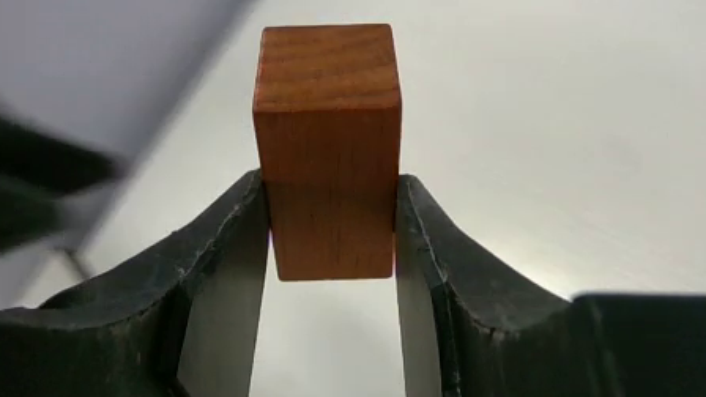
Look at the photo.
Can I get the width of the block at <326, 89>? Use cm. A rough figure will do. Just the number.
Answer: 3
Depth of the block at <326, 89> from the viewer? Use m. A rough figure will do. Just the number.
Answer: 0.13
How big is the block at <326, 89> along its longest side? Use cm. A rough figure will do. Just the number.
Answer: 6
